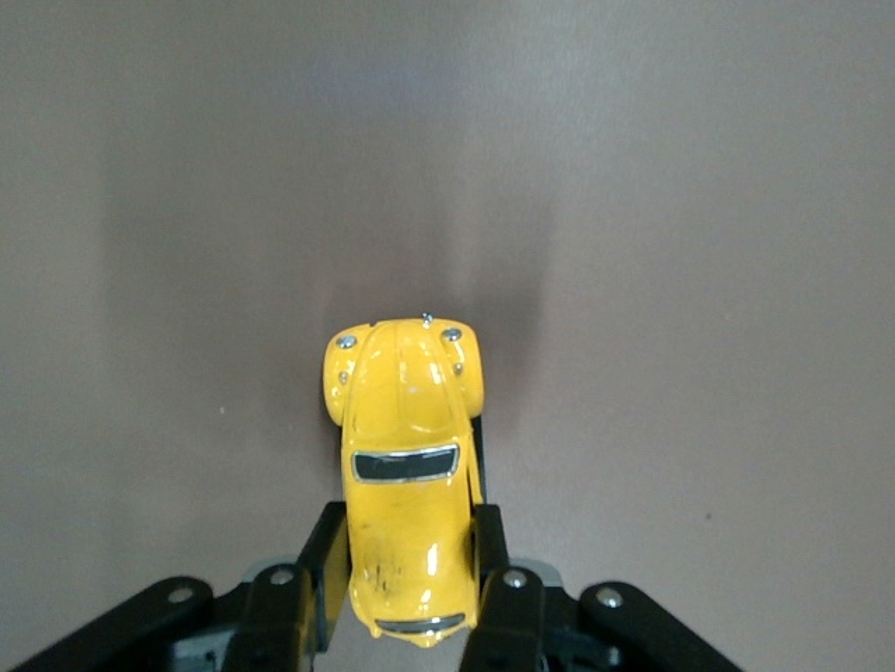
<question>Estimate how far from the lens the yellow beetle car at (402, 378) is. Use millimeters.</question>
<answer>150mm.</answer>
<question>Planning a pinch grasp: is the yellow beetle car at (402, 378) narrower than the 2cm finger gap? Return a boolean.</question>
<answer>False</answer>
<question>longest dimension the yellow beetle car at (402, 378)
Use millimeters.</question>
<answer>It comes to about 93mm.</answer>
